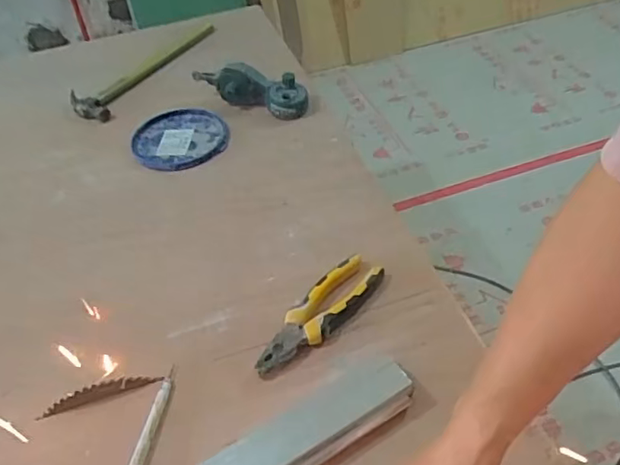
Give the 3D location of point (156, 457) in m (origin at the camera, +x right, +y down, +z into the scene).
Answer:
(-0.150, 0.220, 0.562)

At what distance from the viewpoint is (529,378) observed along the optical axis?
39.1 centimetres

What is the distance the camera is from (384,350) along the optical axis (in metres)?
0.624

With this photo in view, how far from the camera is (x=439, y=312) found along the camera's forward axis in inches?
25.58

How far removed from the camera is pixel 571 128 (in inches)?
82.00

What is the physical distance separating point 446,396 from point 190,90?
676 millimetres

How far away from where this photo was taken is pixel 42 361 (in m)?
0.653

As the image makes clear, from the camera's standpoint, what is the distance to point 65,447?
579 millimetres

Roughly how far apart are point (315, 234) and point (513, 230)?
1140 mm

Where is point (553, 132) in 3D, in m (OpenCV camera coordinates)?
(0.916, -0.375, 2.070)

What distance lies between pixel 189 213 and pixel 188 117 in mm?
230

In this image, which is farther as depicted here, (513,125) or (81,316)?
(513,125)

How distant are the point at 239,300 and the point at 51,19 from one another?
1755 millimetres

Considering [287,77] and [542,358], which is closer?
[542,358]

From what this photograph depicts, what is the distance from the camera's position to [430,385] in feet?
1.923

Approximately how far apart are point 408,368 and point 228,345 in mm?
205

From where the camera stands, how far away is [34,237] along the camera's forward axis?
0.795 metres

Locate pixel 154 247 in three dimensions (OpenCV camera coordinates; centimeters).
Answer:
(-20.7, 2.0, 76.2)

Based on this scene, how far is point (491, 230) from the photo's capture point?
1736 millimetres

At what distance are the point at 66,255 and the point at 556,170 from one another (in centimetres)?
165.5

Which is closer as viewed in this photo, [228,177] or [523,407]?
[523,407]

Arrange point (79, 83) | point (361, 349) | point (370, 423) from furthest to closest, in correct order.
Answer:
point (79, 83)
point (361, 349)
point (370, 423)

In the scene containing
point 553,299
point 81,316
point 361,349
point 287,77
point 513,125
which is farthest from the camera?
point 513,125
